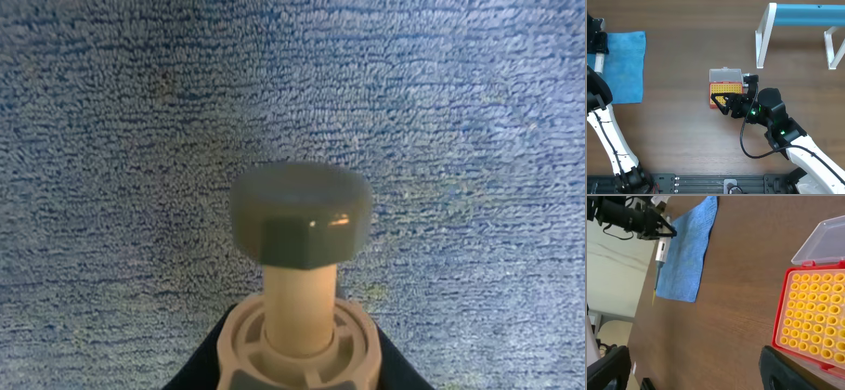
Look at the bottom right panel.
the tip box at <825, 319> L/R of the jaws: right
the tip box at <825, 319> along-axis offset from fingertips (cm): 4.7
